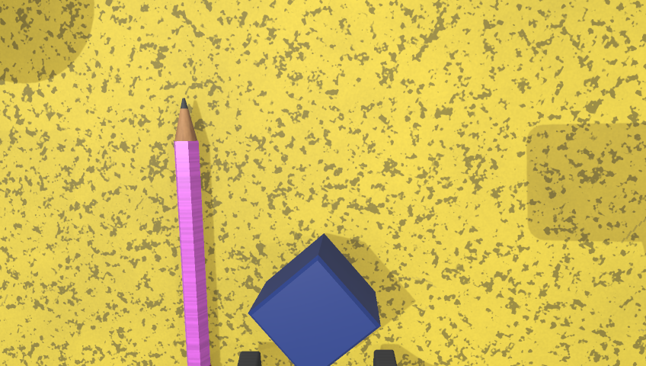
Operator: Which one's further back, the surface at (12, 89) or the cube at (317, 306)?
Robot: the surface at (12, 89)
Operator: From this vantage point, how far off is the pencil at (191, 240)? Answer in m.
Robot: 0.121 meters
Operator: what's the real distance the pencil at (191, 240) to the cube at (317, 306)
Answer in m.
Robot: 0.045 meters
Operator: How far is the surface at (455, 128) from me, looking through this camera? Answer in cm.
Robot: 11.9 centimeters
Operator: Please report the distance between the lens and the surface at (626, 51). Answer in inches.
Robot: 4.4 inches
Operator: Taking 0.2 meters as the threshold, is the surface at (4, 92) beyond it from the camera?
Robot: no
